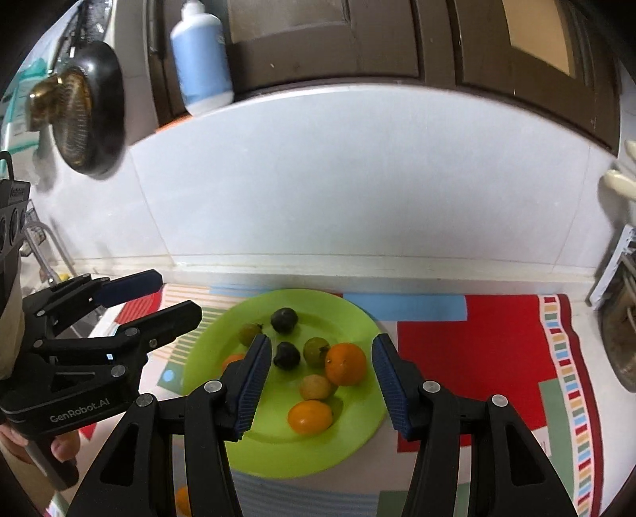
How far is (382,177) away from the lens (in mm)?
218

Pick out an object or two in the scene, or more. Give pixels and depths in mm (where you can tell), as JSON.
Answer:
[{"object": "orange", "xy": [345, 364], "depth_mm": 201}, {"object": "blue bottle", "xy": [203, 68]}, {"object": "bright mat", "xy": [497, 358], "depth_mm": 209}]

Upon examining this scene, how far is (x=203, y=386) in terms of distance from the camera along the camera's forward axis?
0.074m

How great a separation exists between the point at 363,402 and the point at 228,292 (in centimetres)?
22.8

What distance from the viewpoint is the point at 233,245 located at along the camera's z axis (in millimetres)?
304

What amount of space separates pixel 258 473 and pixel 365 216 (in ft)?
0.864

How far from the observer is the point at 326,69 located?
0.203 metres

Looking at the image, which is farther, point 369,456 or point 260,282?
point 260,282

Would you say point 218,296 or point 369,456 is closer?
point 369,456

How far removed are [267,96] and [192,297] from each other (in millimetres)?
287

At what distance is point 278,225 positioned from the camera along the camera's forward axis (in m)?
0.274

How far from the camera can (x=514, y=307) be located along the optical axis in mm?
245

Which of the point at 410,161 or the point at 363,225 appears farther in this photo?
the point at 363,225

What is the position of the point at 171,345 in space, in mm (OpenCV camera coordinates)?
(-202, 97, 274)

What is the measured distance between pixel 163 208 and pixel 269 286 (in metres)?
0.188

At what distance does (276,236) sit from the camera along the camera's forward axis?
0.932 ft

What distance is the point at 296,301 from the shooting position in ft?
0.963

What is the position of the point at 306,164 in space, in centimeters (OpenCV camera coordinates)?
(-1.4, -10.6, 22.1)
